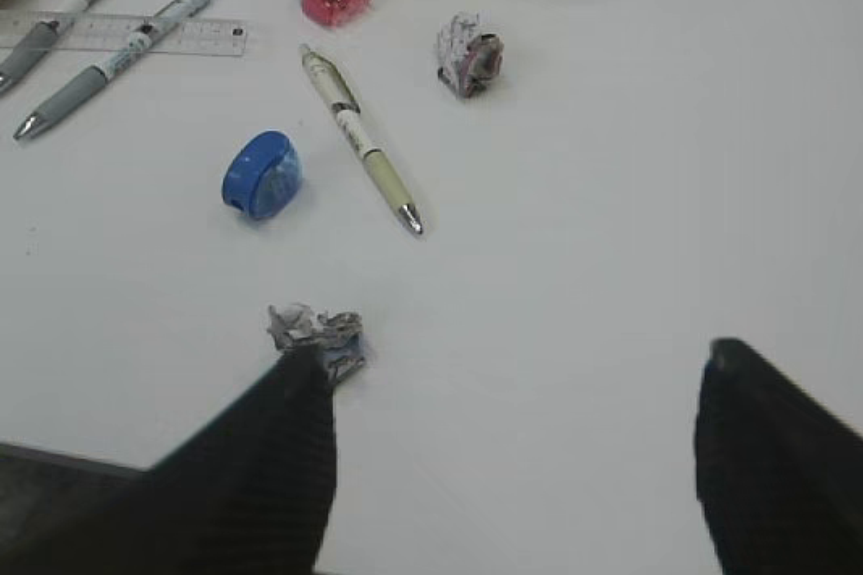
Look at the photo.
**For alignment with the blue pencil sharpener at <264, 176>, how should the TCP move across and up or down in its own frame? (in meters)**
left by 0.111 m; down by 0.071 m

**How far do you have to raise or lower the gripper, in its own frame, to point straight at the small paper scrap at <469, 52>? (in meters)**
down by 0.034 m

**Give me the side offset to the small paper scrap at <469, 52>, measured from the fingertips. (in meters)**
left by 0.017 m

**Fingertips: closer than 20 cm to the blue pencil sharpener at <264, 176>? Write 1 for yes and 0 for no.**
0

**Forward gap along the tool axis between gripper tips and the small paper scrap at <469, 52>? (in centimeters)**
approx. 33.4 cm

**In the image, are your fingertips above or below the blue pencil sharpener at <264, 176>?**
below

